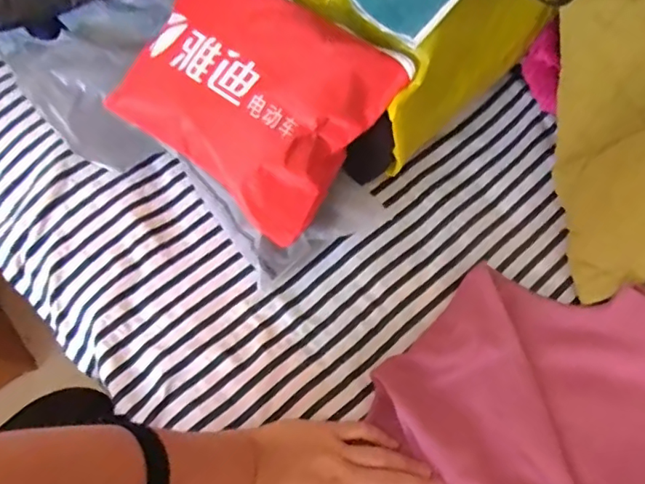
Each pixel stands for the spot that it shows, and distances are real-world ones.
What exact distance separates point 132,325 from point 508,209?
1.326 feet

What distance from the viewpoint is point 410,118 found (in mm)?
534

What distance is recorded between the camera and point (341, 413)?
49.2 cm

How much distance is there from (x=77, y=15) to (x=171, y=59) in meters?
0.175

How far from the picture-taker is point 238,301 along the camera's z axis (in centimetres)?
54.8

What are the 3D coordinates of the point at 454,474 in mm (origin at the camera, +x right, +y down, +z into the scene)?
(114, 201, 433)

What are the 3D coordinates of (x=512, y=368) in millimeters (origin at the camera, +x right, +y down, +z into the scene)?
(176, 117, 470)

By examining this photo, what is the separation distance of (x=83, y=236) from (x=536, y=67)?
1.664ft

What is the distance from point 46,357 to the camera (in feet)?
3.395

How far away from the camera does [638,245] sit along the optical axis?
1.504ft

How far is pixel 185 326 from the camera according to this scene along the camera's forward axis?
0.540 meters

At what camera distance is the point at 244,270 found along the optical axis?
562 millimetres

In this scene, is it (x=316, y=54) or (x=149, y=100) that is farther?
(x=149, y=100)

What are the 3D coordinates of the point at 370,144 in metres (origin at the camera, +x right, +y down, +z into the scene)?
(0.051, -0.097, 0.562)

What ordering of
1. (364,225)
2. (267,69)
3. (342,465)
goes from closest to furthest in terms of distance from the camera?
1. (342,465)
2. (267,69)
3. (364,225)

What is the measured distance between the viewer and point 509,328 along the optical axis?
0.489 metres

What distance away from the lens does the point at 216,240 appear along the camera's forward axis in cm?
58.1

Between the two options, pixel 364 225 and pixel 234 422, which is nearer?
pixel 234 422

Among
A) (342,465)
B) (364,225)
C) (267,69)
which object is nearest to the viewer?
(342,465)

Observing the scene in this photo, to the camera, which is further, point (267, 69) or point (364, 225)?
point (364, 225)

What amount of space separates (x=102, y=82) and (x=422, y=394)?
45.1 cm

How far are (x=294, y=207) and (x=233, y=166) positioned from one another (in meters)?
0.064

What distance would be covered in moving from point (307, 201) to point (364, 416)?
0.208 m
